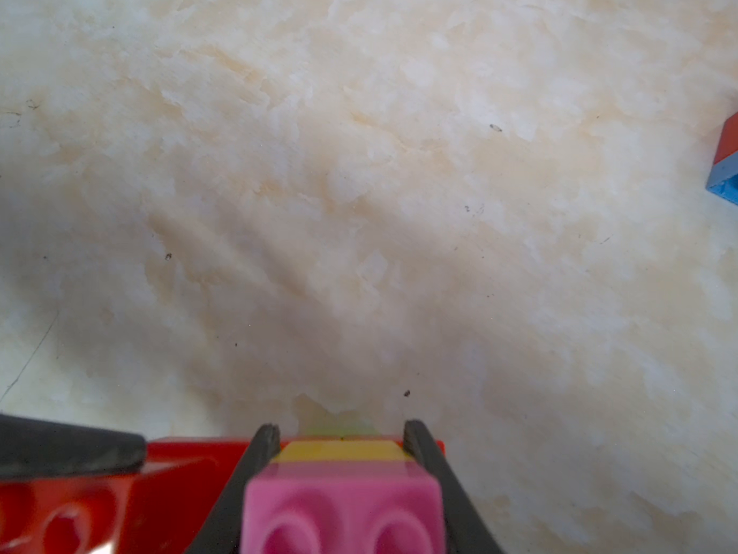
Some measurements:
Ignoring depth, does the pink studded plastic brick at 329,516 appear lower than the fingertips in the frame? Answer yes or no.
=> Yes.
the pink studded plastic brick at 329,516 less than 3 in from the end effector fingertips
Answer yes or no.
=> Yes.
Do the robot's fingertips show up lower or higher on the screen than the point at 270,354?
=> Lower.
